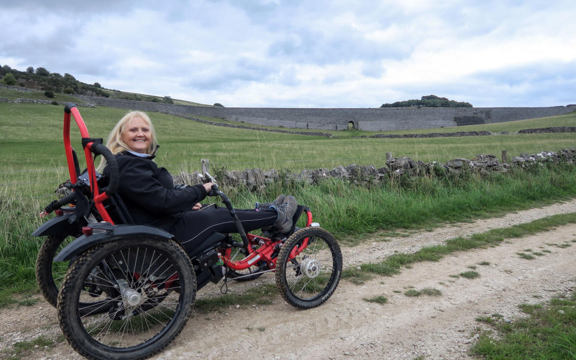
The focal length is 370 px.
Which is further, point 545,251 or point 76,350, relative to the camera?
point 545,251

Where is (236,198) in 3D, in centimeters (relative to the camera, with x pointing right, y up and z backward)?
(-103, -38, -732)

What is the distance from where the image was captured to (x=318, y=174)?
873 cm

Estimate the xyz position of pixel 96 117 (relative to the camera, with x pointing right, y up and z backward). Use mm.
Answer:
(-22680, 7370, -43750)

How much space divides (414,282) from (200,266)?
250cm

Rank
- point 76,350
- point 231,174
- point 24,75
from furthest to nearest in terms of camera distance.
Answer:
point 24,75 > point 231,174 > point 76,350

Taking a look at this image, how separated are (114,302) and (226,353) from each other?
1.01 metres

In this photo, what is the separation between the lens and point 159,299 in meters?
3.25

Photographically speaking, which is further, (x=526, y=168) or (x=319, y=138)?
(x=319, y=138)

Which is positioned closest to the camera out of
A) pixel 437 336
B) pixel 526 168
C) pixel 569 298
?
pixel 437 336

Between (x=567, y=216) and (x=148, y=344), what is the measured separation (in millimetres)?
8054

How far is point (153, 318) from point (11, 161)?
53.8ft

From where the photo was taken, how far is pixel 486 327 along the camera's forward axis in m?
3.23

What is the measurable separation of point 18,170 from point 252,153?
11.9 meters

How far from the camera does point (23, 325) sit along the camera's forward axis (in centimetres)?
334

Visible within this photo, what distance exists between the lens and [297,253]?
375cm

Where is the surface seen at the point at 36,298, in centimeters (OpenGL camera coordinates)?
(-265, -125, -388)

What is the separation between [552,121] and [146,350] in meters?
63.9

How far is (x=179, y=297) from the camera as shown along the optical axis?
118 inches

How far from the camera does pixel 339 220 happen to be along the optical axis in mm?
6395

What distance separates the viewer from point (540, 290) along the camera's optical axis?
402 cm

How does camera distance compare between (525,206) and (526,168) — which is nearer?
(525,206)

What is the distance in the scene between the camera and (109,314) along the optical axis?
2932 millimetres
